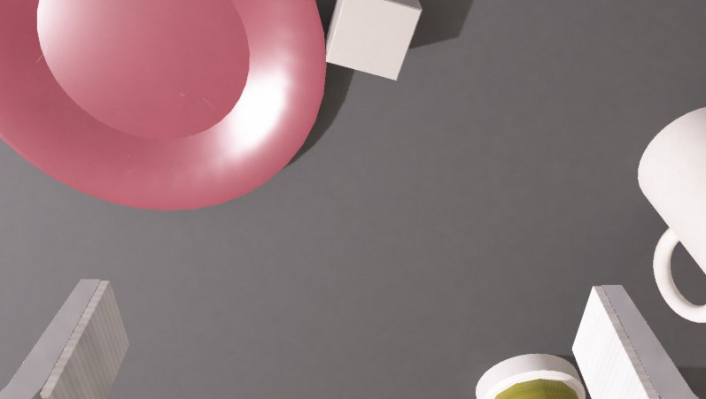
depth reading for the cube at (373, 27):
11 in.
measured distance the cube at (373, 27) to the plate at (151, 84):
5 in.
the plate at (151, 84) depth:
13 in.
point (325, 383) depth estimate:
20 in.
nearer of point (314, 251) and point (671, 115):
Point (671, 115).
